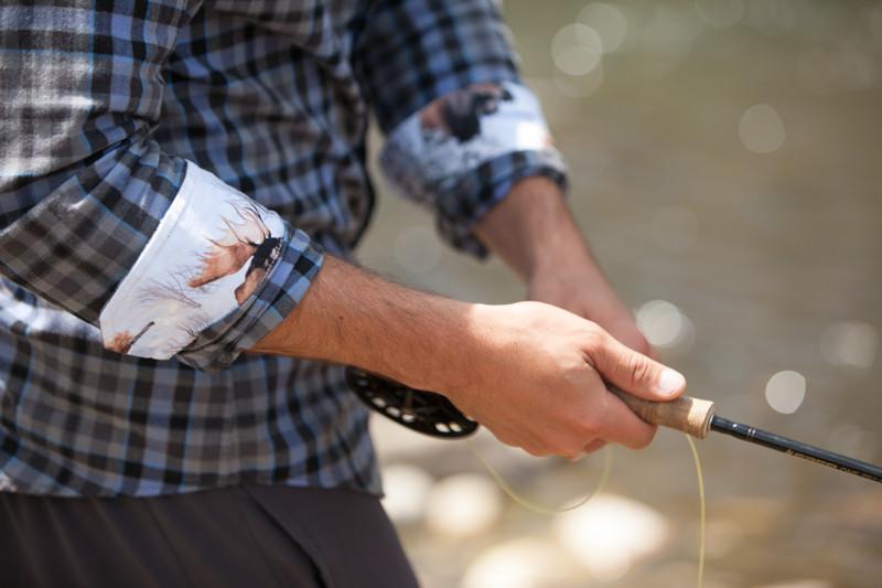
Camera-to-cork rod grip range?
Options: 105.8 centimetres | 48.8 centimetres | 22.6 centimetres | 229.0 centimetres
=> 105.8 centimetres
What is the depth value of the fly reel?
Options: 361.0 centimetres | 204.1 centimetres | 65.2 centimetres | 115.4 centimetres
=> 115.4 centimetres
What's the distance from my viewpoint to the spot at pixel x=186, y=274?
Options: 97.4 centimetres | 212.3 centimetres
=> 97.4 centimetres
